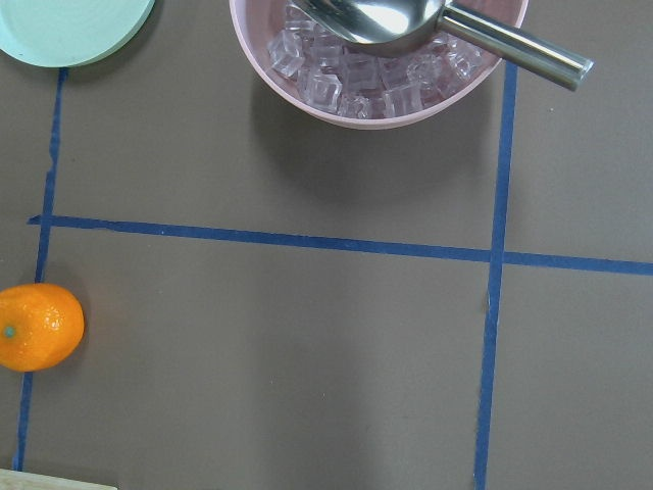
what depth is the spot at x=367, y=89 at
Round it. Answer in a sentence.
It's 35 cm away.
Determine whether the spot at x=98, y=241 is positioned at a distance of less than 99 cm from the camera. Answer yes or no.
Yes
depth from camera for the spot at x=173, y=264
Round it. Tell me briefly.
About 42 cm.
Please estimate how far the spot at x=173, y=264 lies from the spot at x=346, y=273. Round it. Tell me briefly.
About 15 cm.
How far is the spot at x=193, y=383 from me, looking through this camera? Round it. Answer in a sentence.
That's 41 cm.
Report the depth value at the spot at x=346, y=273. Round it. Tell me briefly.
40 cm.
